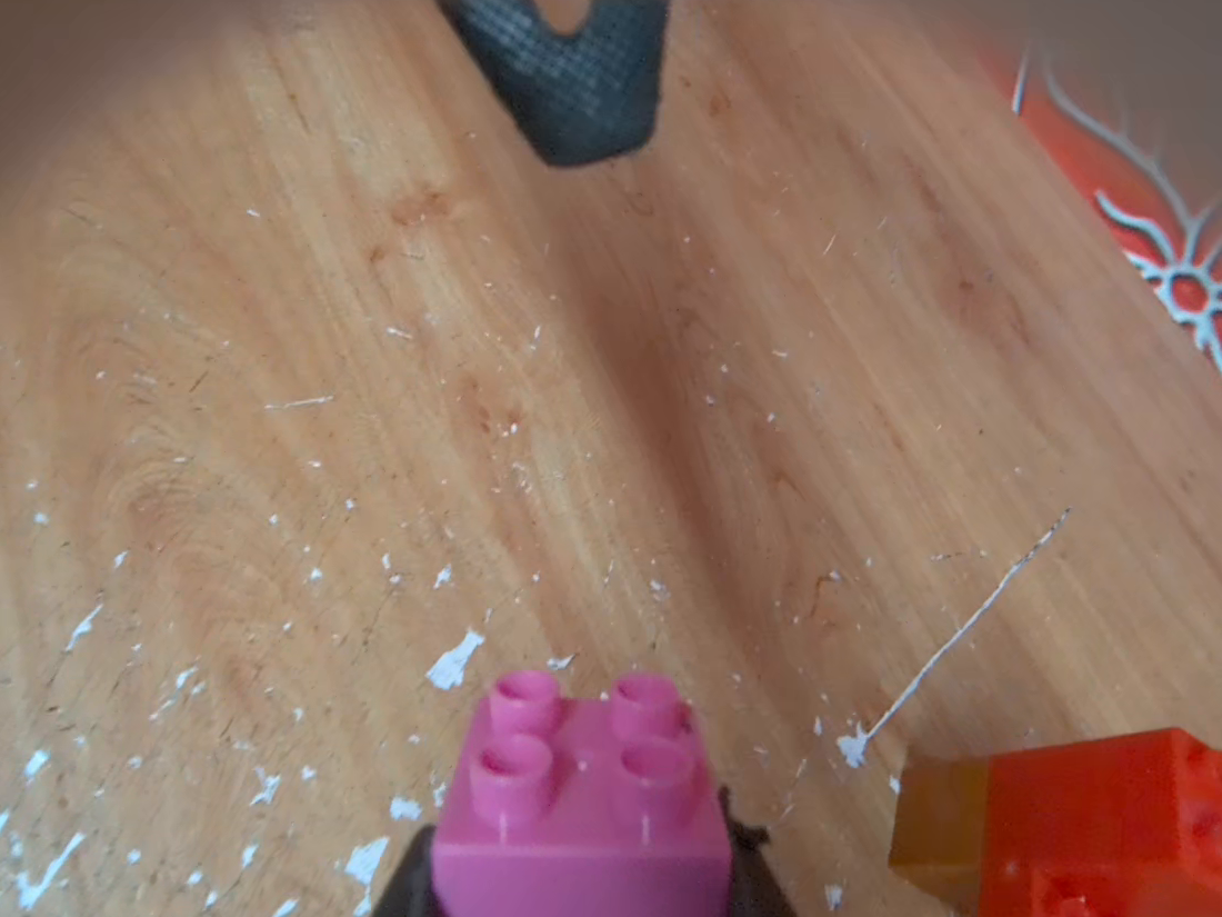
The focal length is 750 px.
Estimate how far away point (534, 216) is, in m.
0.32
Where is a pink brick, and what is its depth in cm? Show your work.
Position in the image: (583, 834)
Edge pixels: (435, 843), (730, 852)
Apparent size = sqrt((730 - 435)^2 + (852 - 843)^2) = 295 px
Actual size ≈ 3.1 cm
Distance from the camera = focal length * actual size / apparent size = 750 * 3.1 / 295 = 7.9 cm
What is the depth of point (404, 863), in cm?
8.6
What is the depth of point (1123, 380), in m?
0.41
